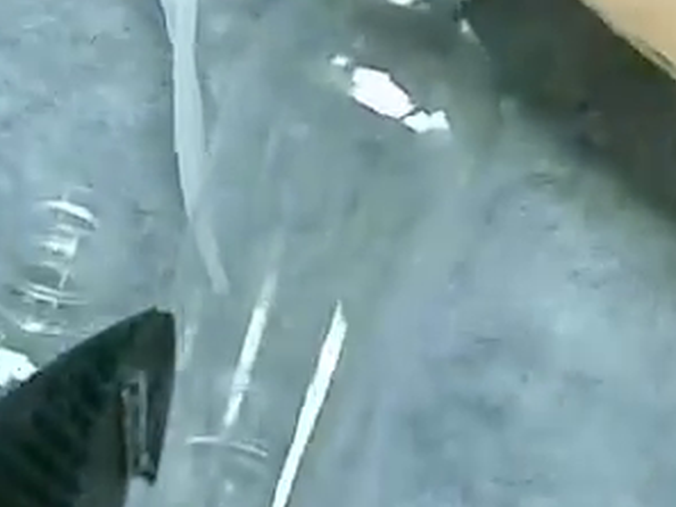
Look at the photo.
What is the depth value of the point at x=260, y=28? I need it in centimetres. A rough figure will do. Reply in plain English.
The point at x=260, y=28 sits 17 centimetres from the camera.
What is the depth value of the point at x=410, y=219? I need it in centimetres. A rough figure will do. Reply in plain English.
The point at x=410, y=219 sits 18 centimetres from the camera.
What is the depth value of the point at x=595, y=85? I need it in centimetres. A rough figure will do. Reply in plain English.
The point at x=595, y=85 sits 17 centimetres from the camera.
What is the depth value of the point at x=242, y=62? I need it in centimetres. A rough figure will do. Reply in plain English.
The point at x=242, y=62 sits 17 centimetres from the camera.
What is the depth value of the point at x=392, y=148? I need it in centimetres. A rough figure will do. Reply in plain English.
The point at x=392, y=148 sits 18 centimetres from the camera.
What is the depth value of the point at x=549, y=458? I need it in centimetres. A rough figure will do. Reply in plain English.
The point at x=549, y=458 sits 20 centimetres from the camera.
